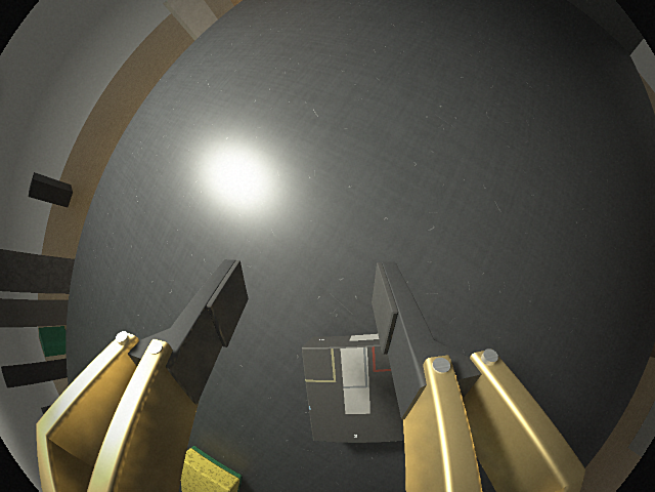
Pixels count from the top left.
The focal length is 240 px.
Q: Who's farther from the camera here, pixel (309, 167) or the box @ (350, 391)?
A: Pixel (309, 167).
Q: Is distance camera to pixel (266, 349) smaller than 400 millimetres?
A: Yes.
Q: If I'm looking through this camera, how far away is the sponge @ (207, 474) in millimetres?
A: 149 millimetres.
